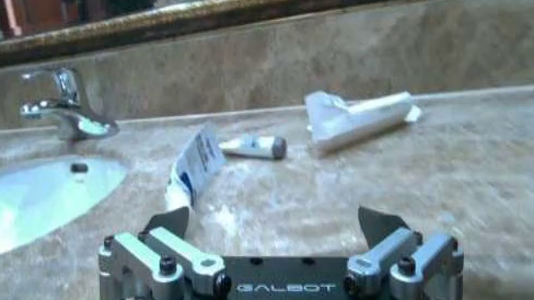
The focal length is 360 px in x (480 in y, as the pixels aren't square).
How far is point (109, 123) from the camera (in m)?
0.756
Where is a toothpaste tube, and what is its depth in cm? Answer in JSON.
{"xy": [194, 165], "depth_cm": 45.0}
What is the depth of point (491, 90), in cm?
58.3
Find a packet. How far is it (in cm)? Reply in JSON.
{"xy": [357, 118], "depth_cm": 48.8}
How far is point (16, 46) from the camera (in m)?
0.855
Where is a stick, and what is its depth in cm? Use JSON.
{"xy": [251, 147], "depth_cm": 51.4}
